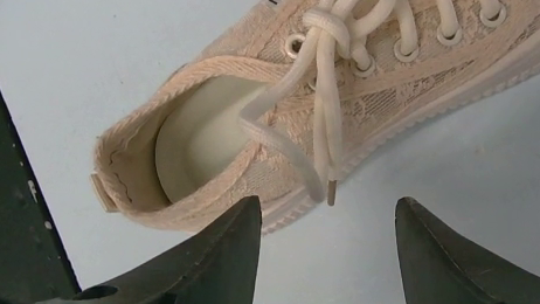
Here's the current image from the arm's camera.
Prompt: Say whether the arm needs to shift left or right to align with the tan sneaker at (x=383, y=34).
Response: Right for the tan sneaker at (x=383, y=34).

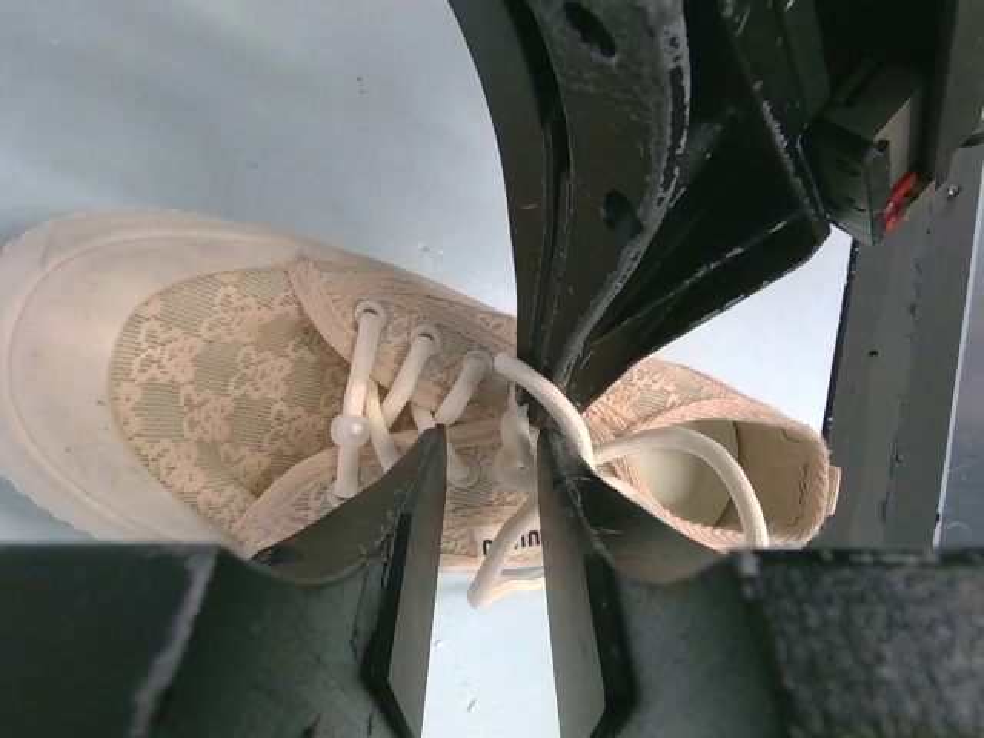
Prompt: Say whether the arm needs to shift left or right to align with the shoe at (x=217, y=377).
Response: Left for the shoe at (x=217, y=377).

